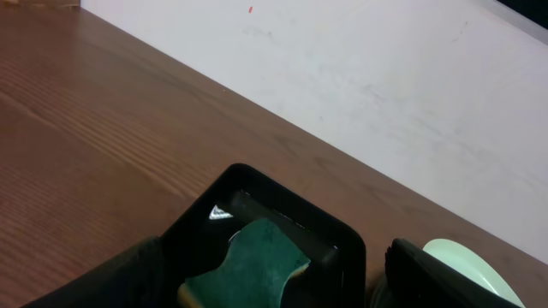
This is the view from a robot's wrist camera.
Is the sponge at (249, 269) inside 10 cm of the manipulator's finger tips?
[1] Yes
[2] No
2
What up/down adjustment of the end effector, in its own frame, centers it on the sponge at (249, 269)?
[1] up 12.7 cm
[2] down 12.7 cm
2
